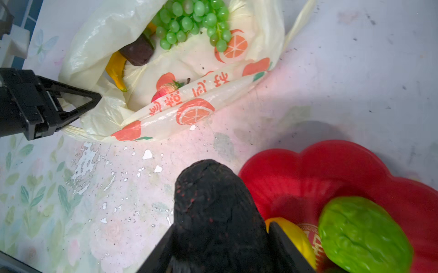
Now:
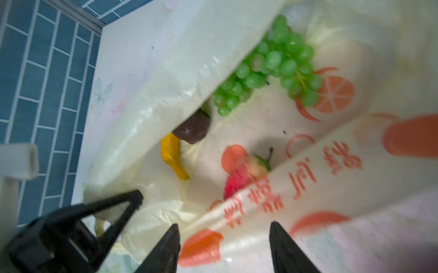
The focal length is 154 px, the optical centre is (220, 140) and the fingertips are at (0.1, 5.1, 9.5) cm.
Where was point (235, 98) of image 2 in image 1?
[173, 34]
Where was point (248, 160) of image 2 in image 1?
[171, 83]
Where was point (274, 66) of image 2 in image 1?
[200, 14]
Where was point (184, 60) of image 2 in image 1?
out of view
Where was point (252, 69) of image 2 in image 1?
[185, 10]
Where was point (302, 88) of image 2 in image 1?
[218, 37]
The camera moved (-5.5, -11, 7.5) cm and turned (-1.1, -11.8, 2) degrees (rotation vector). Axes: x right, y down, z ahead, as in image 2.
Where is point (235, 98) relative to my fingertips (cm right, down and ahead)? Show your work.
Match in image 1: (173, 34)
Lens distortion: small, but non-square pixels can throw off triangulation
Depth by eye ~ 21.7 cm
Right of the camera ~ 2.1 cm
Down from the camera ~ -5.5 cm
From the fingertips = (right, down, depth) - fingertips = (2.1, -5.5, 21.7) - (0.1, 5.1, 9.5) = (2.0, -10.6, 12.2) cm
Between the fingers? no
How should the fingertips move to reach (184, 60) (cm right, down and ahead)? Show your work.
Match in image 1: out of view, so can't triangulate
Depth by eye ~ 13.6 cm
Right of the camera ~ -3.2 cm
Down from the camera ~ -6.6 cm
From the fingertips = (right, down, depth) - fingertips = (-3.2, -6.6, 13.6) - (0.1, 5.1, 9.5) = (-3.3, -11.7, 4.1) cm
Between the fingers? no
